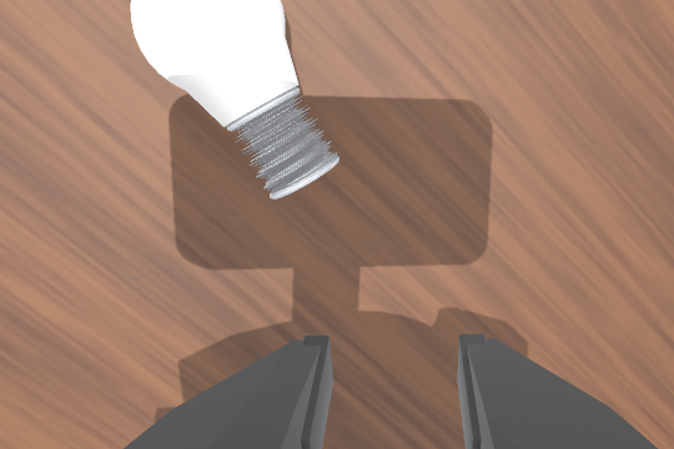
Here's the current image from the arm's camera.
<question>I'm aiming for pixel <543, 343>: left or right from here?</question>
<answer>right</answer>
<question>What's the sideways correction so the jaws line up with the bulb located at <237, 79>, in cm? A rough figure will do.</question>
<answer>left by 3 centimetres</answer>
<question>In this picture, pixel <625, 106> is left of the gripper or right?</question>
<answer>right</answer>
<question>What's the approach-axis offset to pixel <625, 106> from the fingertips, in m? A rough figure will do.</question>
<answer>0.05 metres</answer>
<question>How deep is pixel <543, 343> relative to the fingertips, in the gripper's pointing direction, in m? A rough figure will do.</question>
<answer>0.03 metres</answer>
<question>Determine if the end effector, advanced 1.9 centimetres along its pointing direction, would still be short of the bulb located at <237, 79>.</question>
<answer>no</answer>
